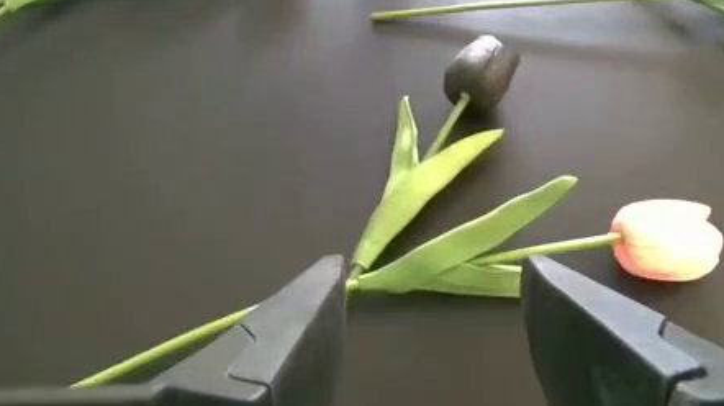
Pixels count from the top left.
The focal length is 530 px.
[request] Which is farther out, the dark tulip at (x=482, y=69) or the pink tulip at (x=664, y=239)?
[reply] the dark tulip
[request] Which is farther out, the point at (x=656, y=352) or the point at (x=582, y=2)?
[reply] the point at (x=582, y=2)
[request] Which is farther out, the point at (x=557, y=33) or the point at (x=13, y=380)?
[reply] the point at (x=557, y=33)
[request] Which is farther out, the point at (x=719, y=9) or the point at (x=466, y=207)?
[reply] the point at (x=719, y=9)
[request] Estimate the distance from the camera to the point at (x=498, y=149). Give it in inches.
[reply] 11.2 in
